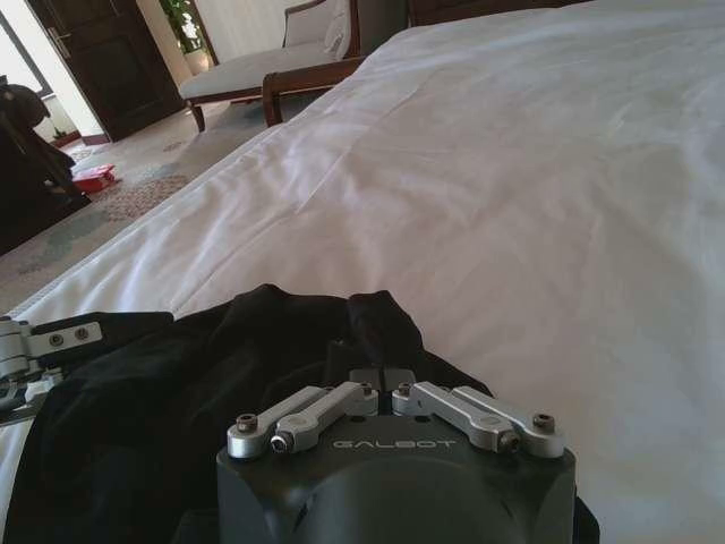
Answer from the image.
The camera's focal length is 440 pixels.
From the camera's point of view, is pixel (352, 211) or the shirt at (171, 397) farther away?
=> Between pixel (352, 211) and the shirt at (171, 397), the one that lies farther from the camera is pixel (352, 211).
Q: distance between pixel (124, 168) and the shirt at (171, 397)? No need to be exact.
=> A straight line from pixel (124, 168) to the shirt at (171, 397) would be 12 feet long.
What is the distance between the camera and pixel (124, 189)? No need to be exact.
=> The camera is separated from pixel (124, 189) by 10 feet.
